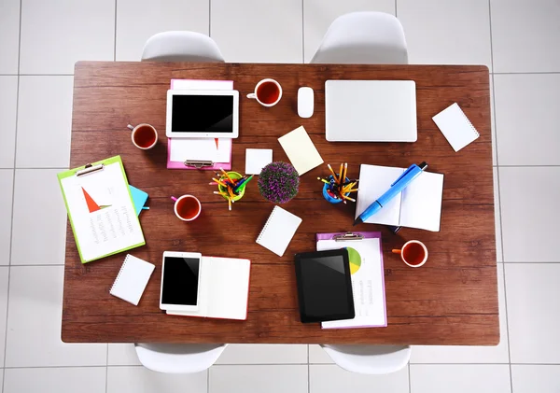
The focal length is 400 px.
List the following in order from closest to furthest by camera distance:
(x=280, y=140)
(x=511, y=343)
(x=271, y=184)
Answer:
(x=271, y=184)
(x=280, y=140)
(x=511, y=343)

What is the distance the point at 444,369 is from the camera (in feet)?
7.10

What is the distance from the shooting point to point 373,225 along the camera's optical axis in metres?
1.42

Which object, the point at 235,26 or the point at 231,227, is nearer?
the point at 231,227

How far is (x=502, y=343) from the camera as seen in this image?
218 cm

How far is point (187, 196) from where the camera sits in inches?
54.7

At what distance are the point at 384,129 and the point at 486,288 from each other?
26.5 inches

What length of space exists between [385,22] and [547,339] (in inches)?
75.0

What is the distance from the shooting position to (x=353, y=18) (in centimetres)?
163

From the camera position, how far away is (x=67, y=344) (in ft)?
7.07

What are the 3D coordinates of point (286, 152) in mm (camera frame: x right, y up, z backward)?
(22, 160, -1453)

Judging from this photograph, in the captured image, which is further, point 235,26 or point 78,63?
point 235,26

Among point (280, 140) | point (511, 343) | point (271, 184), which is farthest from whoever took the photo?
point (511, 343)

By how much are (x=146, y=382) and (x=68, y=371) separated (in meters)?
0.42

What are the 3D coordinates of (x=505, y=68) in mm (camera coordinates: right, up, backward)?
(1326, 752, -2338)

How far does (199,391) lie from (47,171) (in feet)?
4.89

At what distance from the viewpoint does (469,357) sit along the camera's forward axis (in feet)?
7.13

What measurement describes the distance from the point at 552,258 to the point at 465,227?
1211mm

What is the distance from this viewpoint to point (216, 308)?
4.50 ft

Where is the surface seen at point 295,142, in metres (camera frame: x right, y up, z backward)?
(0.06, 0.20, -1.46)

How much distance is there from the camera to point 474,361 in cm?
217

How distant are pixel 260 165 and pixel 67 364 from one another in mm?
1640
